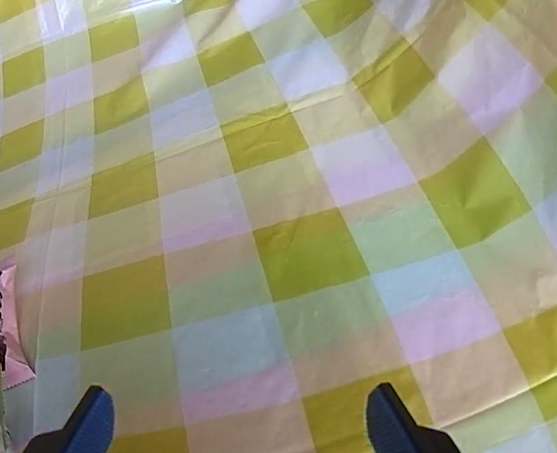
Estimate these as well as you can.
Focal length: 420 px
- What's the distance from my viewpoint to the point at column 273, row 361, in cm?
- 20.1 centimetres.
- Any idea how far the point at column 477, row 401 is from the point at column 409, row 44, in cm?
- approx 24.9 centimetres
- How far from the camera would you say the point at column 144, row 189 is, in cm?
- About 30.2 centimetres.
